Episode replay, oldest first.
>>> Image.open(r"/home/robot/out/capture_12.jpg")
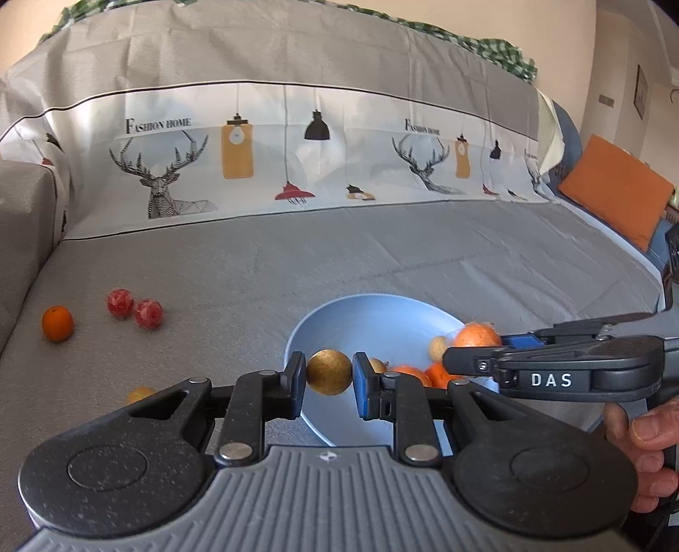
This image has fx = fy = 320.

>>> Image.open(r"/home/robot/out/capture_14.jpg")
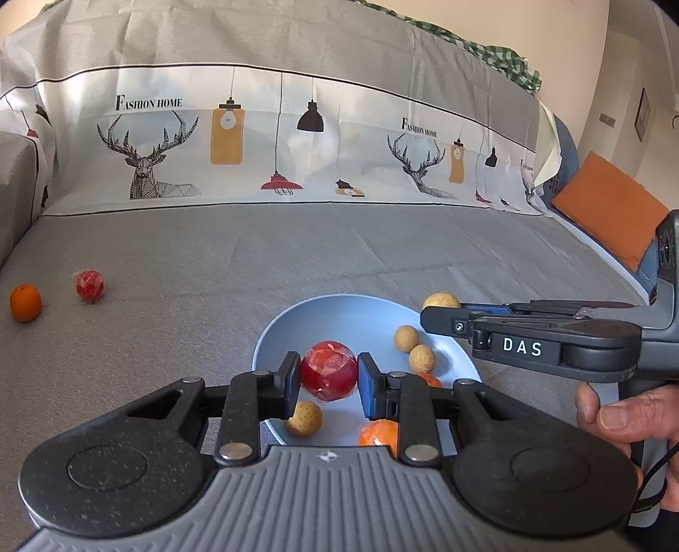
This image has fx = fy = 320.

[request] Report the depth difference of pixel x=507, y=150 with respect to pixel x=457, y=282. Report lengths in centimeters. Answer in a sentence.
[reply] Along the viewing axis, pixel x=507, y=150 lies beyond pixel x=457, y=282 by 44.3 cm.
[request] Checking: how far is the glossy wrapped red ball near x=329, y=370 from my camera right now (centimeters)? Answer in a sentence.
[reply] In this image, the depth of the glossy wrapped red ball near x=329, y=370 is roughly 13.6 cm.
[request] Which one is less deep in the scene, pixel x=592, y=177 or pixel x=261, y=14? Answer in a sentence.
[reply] Of pixel x=592, y=177 and pixel x=261, y=14, the lower depth value goes to pixel x=261, y=14.
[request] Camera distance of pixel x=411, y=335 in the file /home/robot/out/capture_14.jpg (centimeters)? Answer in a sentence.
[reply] Looking through the camera, pixel x=411, y=335 in the file /home/robot/out/capture_14.jpg is about 29.8 cm away.
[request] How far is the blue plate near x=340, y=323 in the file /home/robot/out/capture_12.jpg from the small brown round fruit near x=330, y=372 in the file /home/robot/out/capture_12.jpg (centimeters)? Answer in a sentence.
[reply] The blue plate near x=340, y=323 in the file /home/robot/out/capture_12.jpg and the small brown round fruit near x=330, y=372 in the file /home/robot/out/capture_12.jpg sit about 18.3 cm from each other.
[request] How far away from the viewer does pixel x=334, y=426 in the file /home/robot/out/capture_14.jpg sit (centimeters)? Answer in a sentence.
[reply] Along the camera's viewing axis, pixel x=334, y=426 in the file /home/robot/out/capture_14.jpg is 22.7 cm out.
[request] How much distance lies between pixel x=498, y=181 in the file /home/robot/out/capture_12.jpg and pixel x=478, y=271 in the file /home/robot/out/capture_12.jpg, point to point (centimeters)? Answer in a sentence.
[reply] Between pixel x=498, y=181 in the file /home/robot/out/capture_12.jpg and pixel x=478, y=271 in the file /home/robot/out/capture_12.jpg, the distance is 62.3 cm.
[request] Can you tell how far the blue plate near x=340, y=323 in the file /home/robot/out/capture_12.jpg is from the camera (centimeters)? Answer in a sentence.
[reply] The blue plate near x=340, y=323 in the file /home/robot/out/capture_12.jpg has a depth from the camera of 32.0 cm.
